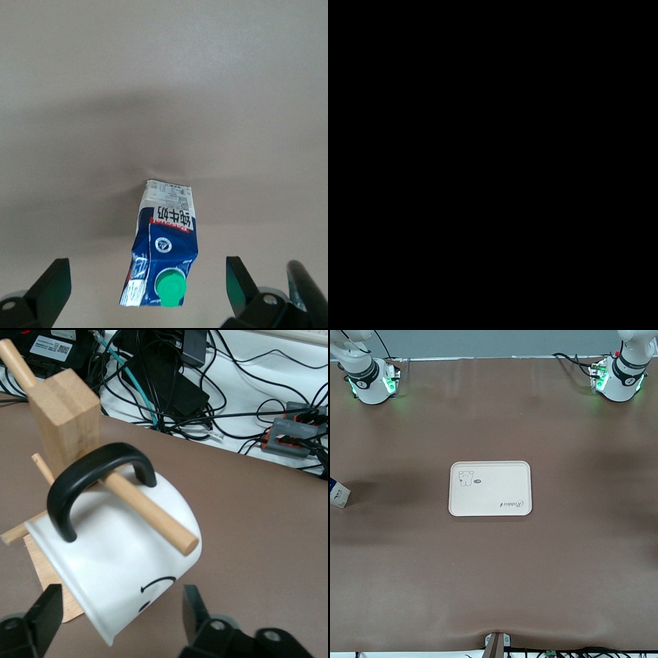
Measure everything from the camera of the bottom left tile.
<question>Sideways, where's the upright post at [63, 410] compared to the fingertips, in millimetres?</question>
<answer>Left 24 mm.</answer>
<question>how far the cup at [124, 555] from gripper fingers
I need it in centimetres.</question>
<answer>3.8 cm.</answer>
